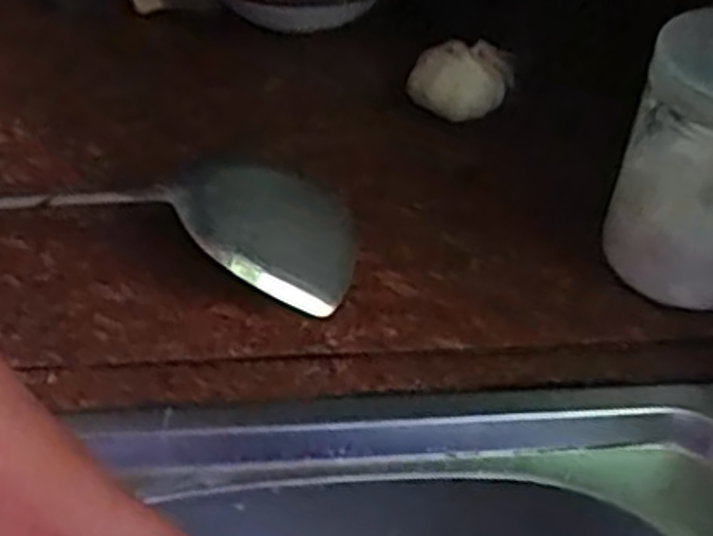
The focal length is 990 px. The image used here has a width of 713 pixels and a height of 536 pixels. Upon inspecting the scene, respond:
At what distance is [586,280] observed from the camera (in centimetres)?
51.0

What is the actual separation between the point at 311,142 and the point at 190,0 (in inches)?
6.20

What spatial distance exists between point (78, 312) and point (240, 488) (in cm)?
12.2

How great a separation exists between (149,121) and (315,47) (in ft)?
0.41

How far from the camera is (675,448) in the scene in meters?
0.45

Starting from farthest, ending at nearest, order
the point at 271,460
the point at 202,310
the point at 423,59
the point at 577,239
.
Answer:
the point at 423,59 > the point at 577,239 > the point at 202,310 > the point at 271,460

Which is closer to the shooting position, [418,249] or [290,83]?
[418,249]

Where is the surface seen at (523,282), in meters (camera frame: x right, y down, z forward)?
(0.084, 0.008, 0.504)

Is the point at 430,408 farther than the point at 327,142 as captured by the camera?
No

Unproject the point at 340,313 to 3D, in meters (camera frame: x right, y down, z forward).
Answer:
(-0.008, 0.023, 0.487)

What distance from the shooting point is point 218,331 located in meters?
0.47

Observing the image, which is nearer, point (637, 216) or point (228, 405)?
point (228, 405)

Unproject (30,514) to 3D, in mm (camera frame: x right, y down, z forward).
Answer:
(-100, 76, 298)

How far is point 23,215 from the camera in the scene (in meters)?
0.52

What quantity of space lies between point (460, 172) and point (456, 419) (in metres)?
0.18

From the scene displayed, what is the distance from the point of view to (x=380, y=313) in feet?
1.60

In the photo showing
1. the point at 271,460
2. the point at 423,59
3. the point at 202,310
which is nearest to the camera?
the point at 271,460

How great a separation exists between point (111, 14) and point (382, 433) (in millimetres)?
373

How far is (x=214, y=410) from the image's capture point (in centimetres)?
43.8

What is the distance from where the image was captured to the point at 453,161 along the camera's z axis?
0.58 metres

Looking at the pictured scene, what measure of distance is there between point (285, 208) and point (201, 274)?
5.4 centimetres

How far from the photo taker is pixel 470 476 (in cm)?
44.2

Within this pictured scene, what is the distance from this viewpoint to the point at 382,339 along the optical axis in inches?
18.86
